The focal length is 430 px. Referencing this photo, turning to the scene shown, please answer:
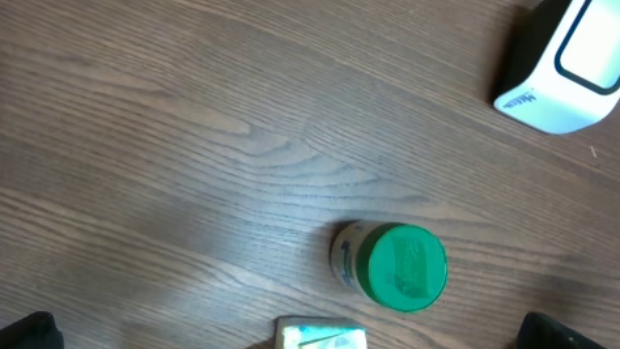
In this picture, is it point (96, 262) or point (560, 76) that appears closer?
point (96, 262)

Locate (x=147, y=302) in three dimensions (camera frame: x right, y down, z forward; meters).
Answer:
(-0.137, 0.108, 0.343)

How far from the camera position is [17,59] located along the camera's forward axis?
329 millimetres

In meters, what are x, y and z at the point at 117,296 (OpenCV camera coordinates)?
(-0.161, 0.101, 0.337)

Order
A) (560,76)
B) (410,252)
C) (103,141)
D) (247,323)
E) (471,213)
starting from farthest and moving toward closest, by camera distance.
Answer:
(471,213), (560,76), (247,323), (103,141), (410,252)

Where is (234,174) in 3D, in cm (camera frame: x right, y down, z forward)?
(-6.7, 0.0, 37.3)

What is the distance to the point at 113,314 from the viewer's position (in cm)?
33.4

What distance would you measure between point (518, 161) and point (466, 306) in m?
0.158

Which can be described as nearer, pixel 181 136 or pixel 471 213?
pixel 181 136

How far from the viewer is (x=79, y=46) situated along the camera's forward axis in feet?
1.128

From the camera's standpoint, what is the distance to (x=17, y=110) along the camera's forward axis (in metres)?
0.326

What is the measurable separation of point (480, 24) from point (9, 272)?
495 millimetres

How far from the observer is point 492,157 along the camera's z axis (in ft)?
1.471

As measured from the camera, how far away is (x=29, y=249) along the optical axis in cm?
32.0

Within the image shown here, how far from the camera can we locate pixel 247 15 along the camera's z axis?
388mm

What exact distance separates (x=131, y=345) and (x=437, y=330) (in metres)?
0.283

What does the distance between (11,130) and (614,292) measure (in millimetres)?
609

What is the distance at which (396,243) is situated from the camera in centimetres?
31.9

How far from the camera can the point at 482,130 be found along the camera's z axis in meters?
0.448

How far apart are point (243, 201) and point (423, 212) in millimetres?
175

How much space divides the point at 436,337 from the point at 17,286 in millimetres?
375

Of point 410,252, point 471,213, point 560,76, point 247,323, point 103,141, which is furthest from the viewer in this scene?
point 471,213

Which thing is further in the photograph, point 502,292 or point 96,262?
point 502,292
